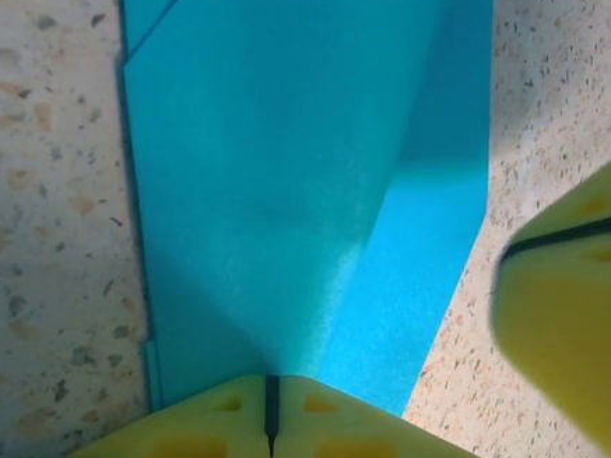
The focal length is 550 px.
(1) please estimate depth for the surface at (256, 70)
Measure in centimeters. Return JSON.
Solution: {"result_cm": 7.4}
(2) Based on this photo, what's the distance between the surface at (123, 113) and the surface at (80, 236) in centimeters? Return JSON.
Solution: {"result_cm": 1.7}
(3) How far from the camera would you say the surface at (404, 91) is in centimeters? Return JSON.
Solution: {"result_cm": 10.1}
